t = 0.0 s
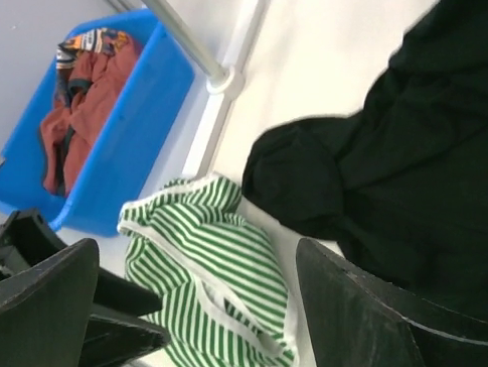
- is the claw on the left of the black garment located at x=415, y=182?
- Yes
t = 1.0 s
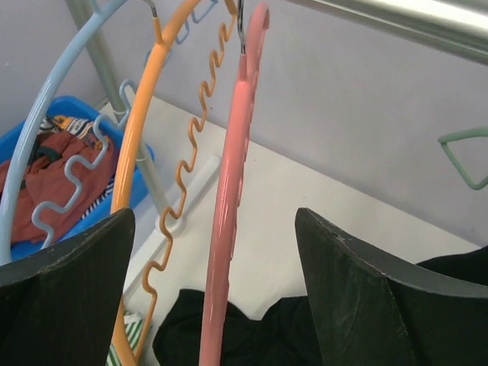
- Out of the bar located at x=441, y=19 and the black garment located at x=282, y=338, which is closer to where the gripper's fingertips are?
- The bar
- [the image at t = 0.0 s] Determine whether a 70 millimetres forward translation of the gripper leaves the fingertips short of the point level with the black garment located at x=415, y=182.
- Yes
